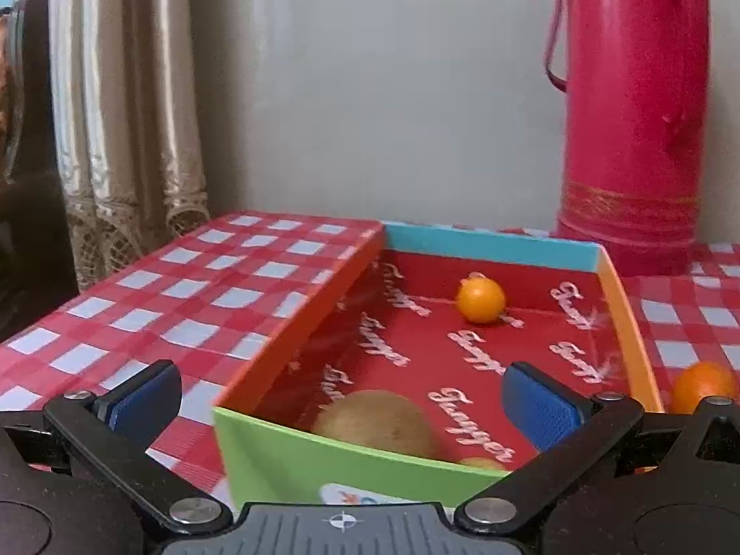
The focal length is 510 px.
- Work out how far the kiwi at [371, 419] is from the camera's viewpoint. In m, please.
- 0.188 meters.
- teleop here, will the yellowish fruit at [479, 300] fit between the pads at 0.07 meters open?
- Yes.
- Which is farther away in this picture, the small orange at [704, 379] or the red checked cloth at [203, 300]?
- The red checked cloth.
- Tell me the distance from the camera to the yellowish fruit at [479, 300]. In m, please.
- 0.332 meters.
